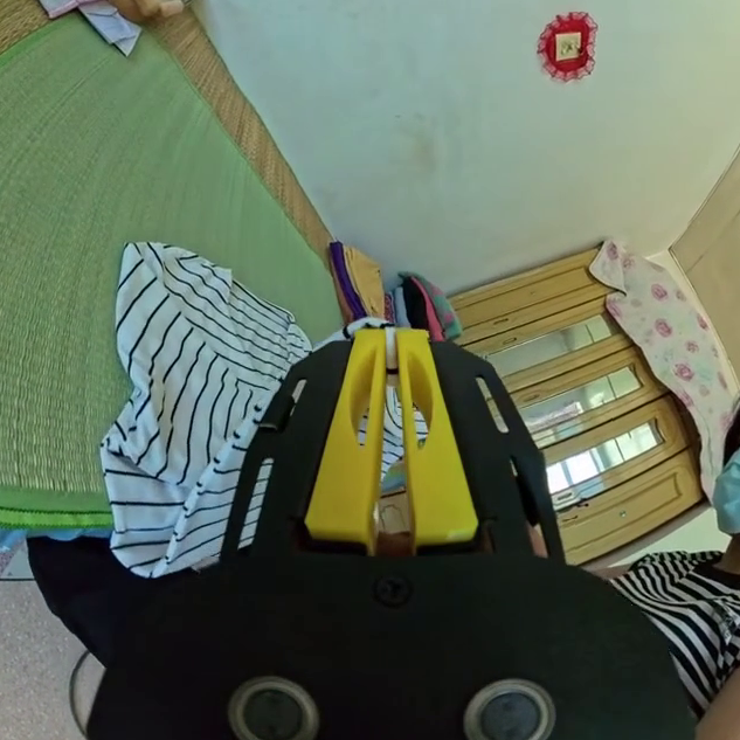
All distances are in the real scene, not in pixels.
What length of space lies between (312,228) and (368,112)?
61.6cm

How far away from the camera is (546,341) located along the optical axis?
8.406 ft

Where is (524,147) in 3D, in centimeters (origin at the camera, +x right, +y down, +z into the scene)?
(86.1, -124.1, 145.2)

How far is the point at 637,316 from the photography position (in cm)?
223.2

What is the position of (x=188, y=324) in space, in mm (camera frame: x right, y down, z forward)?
(-312, -73, 515)

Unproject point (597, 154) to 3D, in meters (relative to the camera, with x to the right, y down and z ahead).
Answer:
(1.472, -1.373, 1.510)

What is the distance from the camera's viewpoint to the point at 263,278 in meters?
0.864

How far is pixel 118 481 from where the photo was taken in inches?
11.61

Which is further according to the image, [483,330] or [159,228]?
[483,330]

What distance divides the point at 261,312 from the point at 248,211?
1.084 ft

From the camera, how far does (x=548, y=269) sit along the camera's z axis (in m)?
2.655

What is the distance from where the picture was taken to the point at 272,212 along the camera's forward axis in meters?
1.054

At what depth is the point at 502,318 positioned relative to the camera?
2.676 metres

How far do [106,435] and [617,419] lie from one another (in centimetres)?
305.0

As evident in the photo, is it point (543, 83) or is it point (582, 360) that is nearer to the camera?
point (543, 83)

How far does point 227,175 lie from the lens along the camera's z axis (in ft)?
2.520

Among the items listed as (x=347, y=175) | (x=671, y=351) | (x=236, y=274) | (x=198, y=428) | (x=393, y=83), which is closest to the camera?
(x=198, y=428)

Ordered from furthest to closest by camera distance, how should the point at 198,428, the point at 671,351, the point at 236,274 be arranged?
the point at 671,351, the point at 236,274, the point at 198,428

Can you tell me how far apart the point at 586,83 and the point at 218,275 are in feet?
6.306

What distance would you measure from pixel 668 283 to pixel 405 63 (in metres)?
3.010

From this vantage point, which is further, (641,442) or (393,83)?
(641,442)

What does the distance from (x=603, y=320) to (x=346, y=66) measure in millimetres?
2744

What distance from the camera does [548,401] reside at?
97.23 inches
